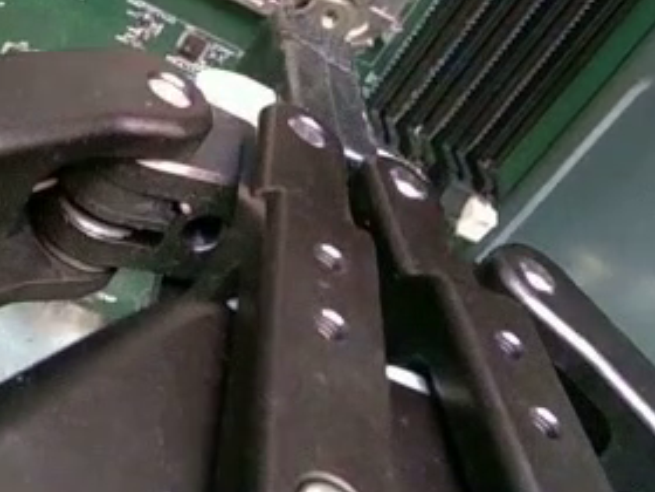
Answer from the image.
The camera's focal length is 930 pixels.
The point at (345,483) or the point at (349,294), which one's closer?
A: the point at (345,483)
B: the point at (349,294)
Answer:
A
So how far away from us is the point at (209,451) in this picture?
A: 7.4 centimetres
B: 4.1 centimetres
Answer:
A
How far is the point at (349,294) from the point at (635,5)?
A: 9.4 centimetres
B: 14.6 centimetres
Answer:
B
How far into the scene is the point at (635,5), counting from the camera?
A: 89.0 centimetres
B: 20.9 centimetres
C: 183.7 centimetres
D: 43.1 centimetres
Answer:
B
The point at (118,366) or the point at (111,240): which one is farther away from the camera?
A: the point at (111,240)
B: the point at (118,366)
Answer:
A
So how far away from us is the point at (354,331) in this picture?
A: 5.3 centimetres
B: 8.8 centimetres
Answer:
B
